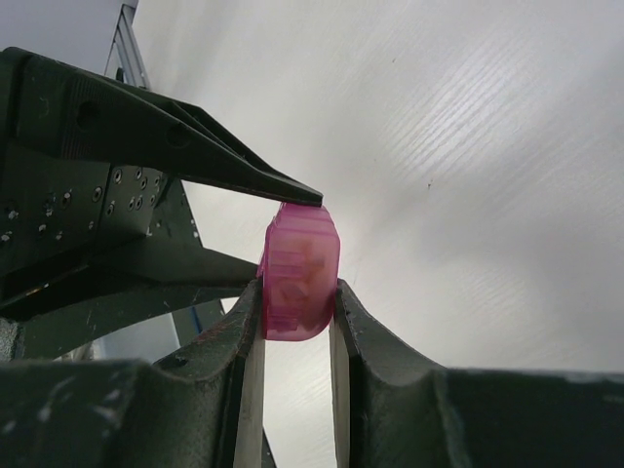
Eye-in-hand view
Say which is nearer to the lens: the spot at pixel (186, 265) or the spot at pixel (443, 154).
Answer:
the spot at pixel (186, 265)
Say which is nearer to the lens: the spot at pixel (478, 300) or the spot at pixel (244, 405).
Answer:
the spot at pixel (244, 405)
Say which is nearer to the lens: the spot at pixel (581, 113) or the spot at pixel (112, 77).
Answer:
the spot at pixel (581, 113)
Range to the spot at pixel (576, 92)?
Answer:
around 0.175 meters
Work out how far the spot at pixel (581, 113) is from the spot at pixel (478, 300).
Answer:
around 0.104 meters
